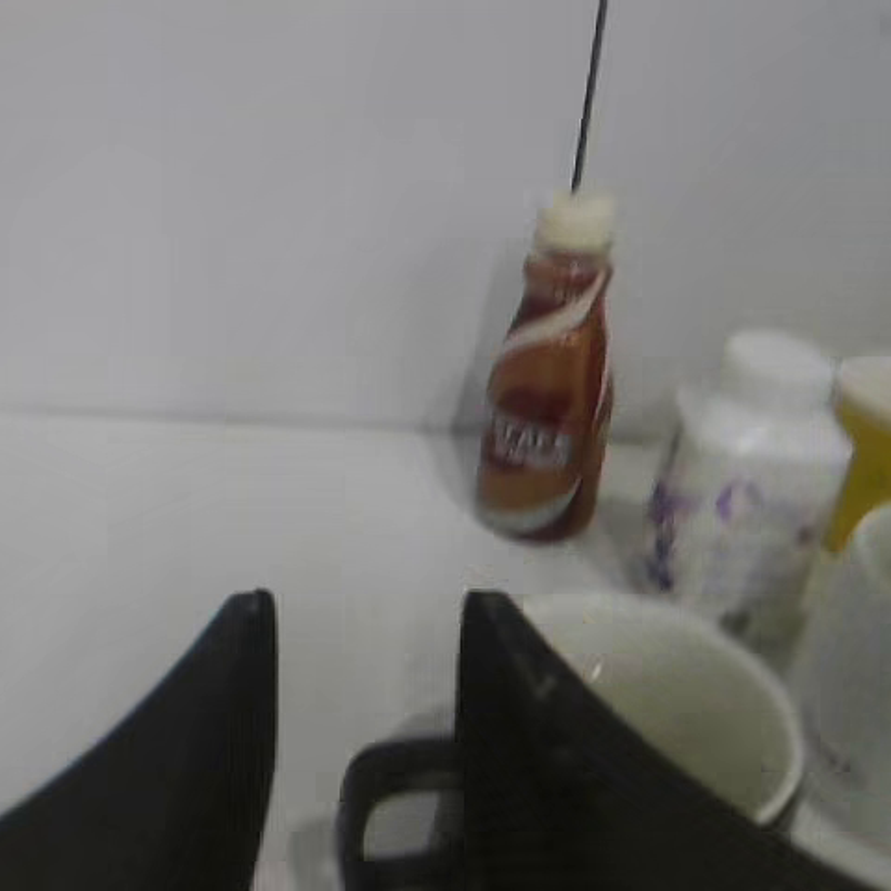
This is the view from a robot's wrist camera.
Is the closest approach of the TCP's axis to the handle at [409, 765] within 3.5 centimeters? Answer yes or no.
no
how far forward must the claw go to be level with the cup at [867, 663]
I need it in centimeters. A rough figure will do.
14
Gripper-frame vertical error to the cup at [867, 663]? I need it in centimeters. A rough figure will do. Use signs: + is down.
9
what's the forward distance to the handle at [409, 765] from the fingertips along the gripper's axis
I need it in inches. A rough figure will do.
3
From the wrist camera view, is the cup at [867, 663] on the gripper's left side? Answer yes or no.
no
